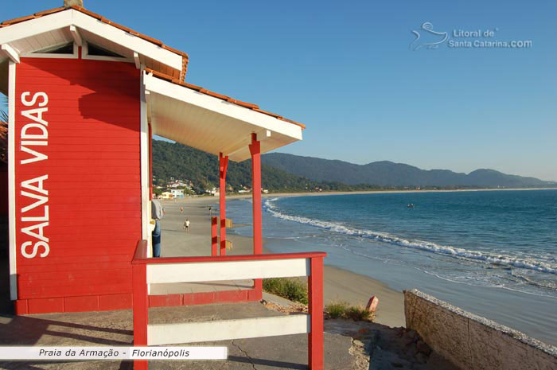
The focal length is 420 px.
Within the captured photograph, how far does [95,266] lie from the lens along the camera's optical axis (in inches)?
229

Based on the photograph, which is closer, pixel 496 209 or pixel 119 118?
pixel 119 118

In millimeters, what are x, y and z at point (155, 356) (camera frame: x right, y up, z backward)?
(-1125, -1565, -3822)

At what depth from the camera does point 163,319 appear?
5.53 m

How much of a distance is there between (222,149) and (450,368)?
597 cm

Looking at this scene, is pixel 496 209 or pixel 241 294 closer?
pixel 241 294

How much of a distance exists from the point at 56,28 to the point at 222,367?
4.72 metres

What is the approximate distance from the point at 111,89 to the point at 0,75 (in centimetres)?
195

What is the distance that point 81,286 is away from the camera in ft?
19.0

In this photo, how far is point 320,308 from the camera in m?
3.97

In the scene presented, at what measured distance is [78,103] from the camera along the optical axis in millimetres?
5816

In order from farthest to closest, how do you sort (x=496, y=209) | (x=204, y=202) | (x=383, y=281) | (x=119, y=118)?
(x=204, y=202), (x=496, y=209), (x=383, y=281), (x=119, y=118)

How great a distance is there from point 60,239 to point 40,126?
1575 mm

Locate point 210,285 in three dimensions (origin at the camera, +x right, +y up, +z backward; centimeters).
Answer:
(-110, -162, -677)

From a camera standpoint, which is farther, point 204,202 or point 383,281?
point 204,202

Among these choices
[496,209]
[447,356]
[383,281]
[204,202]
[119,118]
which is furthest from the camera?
[204,202]

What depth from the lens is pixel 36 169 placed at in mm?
5656

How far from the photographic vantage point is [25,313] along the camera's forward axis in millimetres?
5676

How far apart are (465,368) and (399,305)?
614 centimetres

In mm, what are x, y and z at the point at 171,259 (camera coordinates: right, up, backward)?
(-939, -656, -3666)

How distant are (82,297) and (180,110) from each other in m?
2.99

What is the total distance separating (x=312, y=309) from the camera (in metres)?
3.96

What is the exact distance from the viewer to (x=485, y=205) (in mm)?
71250
